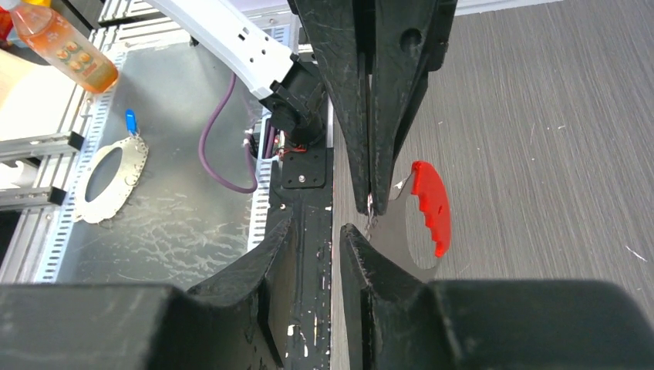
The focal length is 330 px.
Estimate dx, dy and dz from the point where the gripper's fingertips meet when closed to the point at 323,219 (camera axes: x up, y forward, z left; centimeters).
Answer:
(-2.6, 34.3, -0.4)

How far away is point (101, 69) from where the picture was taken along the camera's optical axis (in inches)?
25.76

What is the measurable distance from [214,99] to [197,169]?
146 millimetres

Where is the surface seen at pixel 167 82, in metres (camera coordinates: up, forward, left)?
(0.216, 0.667, 0.313)

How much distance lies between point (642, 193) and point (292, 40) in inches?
23.37

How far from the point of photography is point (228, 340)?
0.054 meters

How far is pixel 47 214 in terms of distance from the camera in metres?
0.598

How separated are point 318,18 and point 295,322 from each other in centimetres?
40.7

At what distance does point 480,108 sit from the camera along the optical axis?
0.510 m

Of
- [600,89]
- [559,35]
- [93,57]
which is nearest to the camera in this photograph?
[600,89]

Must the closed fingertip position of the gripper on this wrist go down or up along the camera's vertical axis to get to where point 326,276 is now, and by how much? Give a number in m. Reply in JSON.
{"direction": "down", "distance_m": 0.102}

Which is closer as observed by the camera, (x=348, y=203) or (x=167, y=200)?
(x=348, y=203)

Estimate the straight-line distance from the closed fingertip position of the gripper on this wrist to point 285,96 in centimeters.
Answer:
29.4

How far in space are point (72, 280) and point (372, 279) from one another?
2.073 feet

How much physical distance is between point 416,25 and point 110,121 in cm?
71.1

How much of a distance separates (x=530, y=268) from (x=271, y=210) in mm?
358

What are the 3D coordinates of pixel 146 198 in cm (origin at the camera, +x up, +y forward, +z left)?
(-1.6, 56.9, 30.4)

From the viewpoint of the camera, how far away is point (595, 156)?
1.474ft

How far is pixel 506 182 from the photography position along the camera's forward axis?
1.509ft

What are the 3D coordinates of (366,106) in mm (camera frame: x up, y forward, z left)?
(34, 137, -18)

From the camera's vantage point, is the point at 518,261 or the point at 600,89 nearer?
the point at 518,261

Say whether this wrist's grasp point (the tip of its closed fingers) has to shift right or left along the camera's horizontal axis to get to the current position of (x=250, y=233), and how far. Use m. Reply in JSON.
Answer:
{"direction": "left", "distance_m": 0.107}

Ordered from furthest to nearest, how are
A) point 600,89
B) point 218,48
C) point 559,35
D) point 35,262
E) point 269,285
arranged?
point 35,262
point 559,35
point 600,89
point 218,48
point 269,285

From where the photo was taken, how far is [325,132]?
1.766ft

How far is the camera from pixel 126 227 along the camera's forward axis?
55.4 centimetres

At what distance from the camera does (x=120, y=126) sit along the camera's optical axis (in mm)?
645

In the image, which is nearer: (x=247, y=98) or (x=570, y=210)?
(x=570, y=210)
